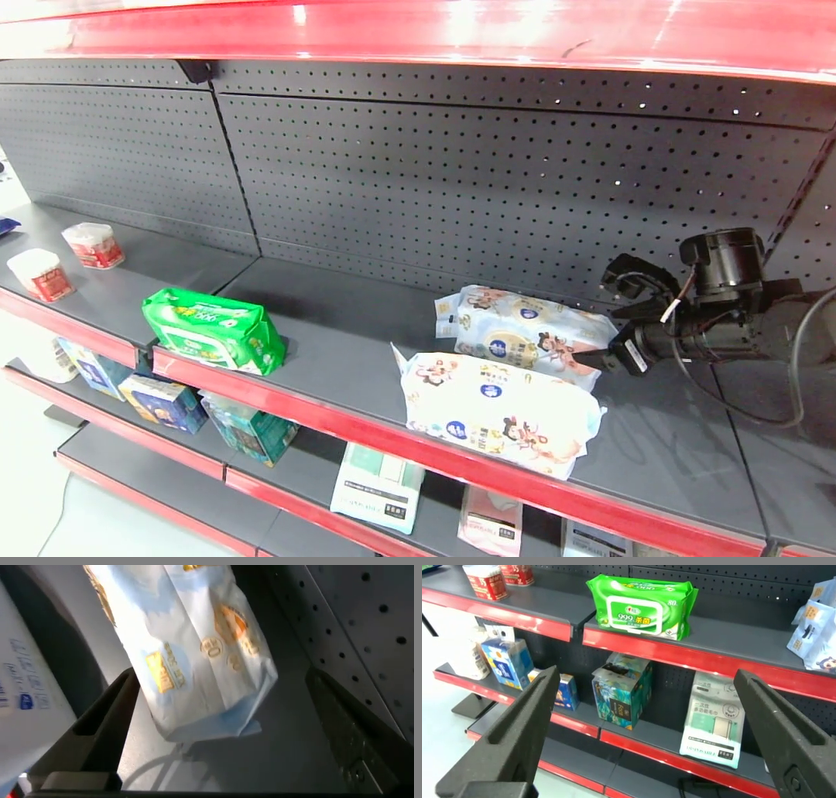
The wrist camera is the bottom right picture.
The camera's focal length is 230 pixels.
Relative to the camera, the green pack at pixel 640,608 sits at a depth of 43.7 cm.
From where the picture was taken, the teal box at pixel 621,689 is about 67.2 cm away.
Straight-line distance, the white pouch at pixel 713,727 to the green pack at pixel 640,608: 44.8 cm.
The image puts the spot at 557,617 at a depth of 54.8 cm.
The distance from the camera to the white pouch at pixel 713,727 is 69.1 cm.
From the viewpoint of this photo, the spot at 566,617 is 55.0 cm away.
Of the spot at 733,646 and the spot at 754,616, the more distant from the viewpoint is the spot at 754,616.
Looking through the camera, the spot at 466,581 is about 74.6 cm away.
